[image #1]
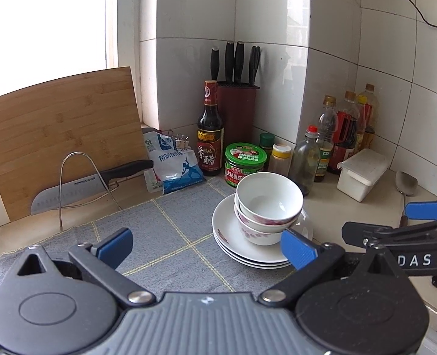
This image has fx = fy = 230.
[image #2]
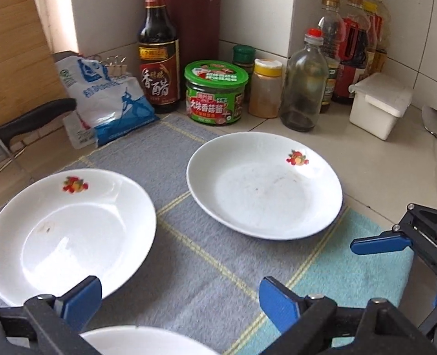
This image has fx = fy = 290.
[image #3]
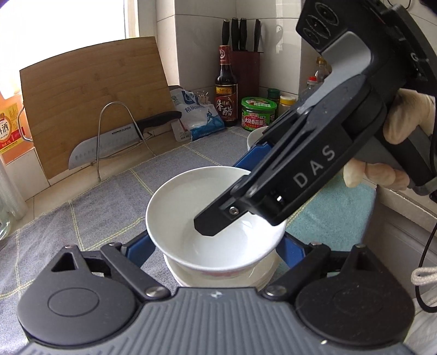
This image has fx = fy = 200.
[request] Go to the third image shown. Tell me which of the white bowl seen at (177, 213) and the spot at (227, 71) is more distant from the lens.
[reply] spot at (227, 71)
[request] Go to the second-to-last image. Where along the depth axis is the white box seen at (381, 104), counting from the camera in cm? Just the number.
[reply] 46.1
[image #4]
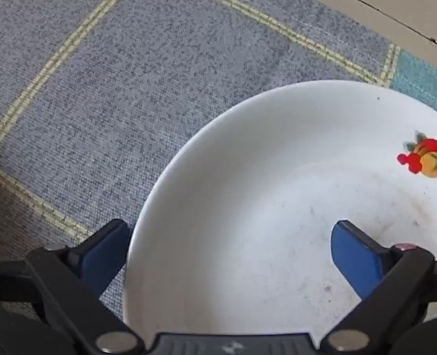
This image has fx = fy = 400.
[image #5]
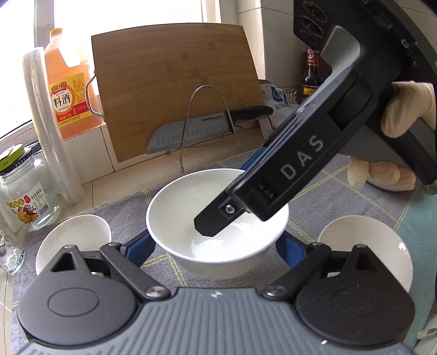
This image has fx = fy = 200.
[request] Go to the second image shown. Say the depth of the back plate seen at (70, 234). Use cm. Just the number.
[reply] 27.6
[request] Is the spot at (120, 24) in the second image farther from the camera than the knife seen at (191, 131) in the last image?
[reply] Yes.
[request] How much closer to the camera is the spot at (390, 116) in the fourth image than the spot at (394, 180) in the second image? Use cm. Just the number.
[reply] 24.9
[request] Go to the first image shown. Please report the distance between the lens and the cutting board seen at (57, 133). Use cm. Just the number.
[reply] 36.6
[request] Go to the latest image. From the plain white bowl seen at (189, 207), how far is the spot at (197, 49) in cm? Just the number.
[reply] 34.4
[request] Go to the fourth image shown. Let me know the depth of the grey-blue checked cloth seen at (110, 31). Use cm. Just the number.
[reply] 19.4
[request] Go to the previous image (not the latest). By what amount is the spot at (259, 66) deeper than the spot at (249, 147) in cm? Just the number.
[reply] 4.2
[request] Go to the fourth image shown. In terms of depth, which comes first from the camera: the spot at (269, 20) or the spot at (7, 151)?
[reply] spot at (7, 151)
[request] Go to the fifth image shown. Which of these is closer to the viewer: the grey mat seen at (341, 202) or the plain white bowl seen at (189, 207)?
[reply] plain white bowl
